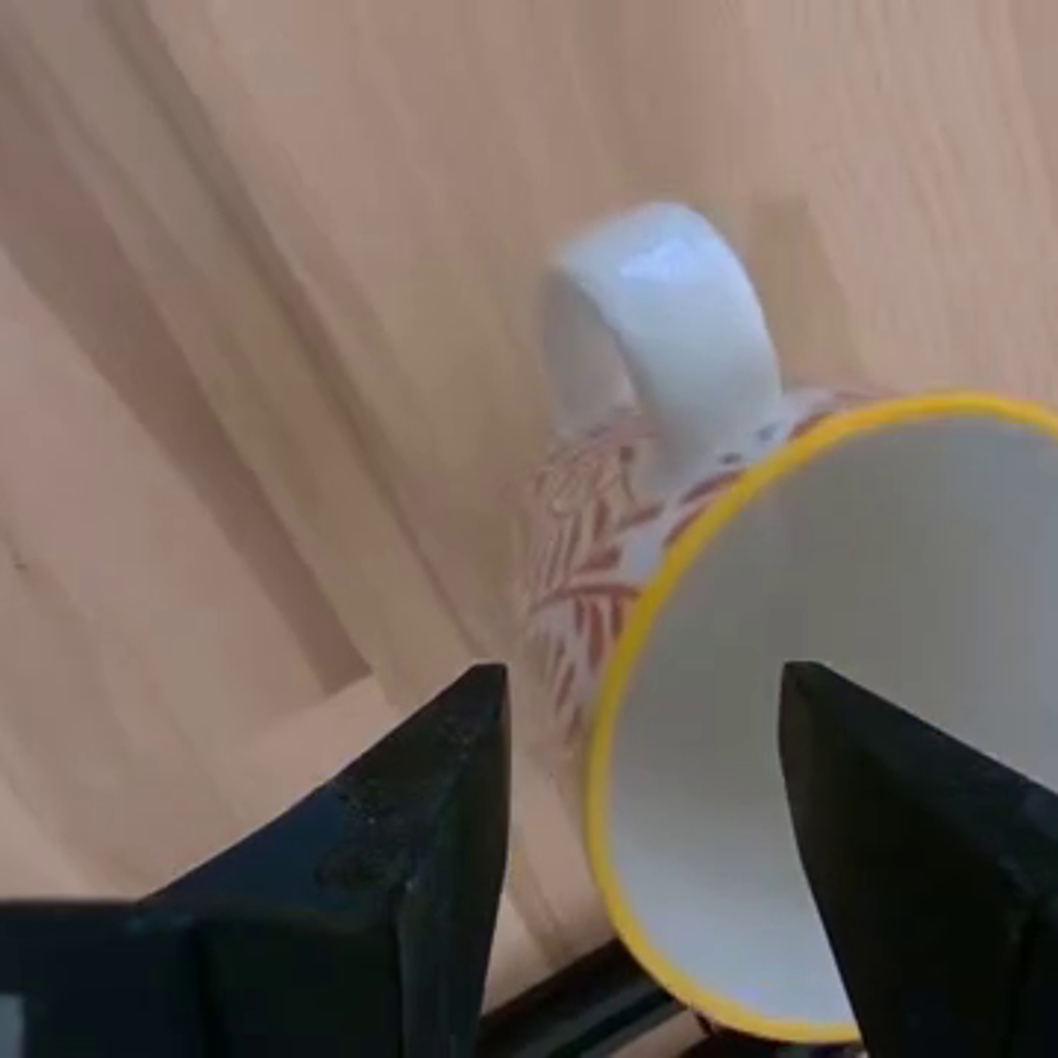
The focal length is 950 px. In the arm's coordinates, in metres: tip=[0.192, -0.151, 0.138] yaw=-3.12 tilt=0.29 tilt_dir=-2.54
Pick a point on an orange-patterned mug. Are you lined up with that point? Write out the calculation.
Orange-patterned mug: pixel (915, 542)
Going straight down, the gripper lands at: (655, 686)
Gap right in the image ≈ 0.039 m
Gap up in the image ≈ 0.013 m
Image right, in the arm's axes = (cos(yaw), sin(yaw)) = (cos(-3.12), sin(-3.12)) = (-1.000, -0.022)
Image up, in the arm's axes = (-sin(yaw), cos(yaw)) = (0.022, -1.000)
Move = gap right · image right + gap up · image up = 0.039 · (-1.000, -0.022) + 0.013 · (0.022, -1.000) = (-0.039, -0.014) m
New position = tip + move = (0.192, -0.151) + (-0.039, -0.014) = (0.153, -0.165) m
Length of the move = √((-0.039)² + (-0.014)²) = 0.041 m
Lined up (within 0.02 m)? 0.041 ≥ 0.02, so no
